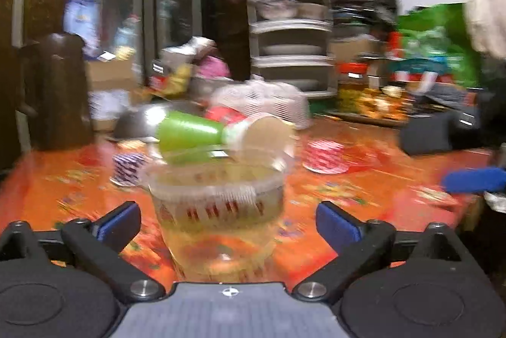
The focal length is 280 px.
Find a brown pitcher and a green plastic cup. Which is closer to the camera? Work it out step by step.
Brown pitcher: at (55, 82), depth ≈ 53.3 cm
Green plastic cup: at (180, 131), depth ≈ 37.3 cm
Compare the depths: 37.3 < 53.3
Closer: green plastic cup
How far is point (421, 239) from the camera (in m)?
0.08
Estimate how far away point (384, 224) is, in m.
0.09
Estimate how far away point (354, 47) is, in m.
1.04
